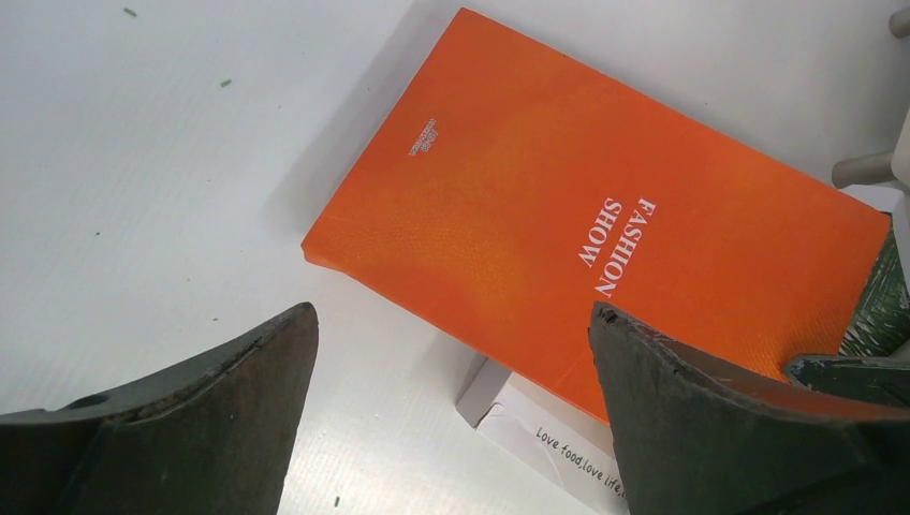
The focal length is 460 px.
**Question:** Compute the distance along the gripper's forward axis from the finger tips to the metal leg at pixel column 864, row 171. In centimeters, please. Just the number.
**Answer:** 21

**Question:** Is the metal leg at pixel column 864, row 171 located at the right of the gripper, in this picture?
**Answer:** Yep

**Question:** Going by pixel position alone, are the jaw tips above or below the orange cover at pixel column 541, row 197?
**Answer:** Below

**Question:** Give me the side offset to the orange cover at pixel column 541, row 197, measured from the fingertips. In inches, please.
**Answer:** 2 to the right

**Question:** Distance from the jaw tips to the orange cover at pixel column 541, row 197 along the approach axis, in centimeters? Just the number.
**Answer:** 11

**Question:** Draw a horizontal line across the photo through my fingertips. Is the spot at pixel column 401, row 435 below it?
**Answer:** Yep

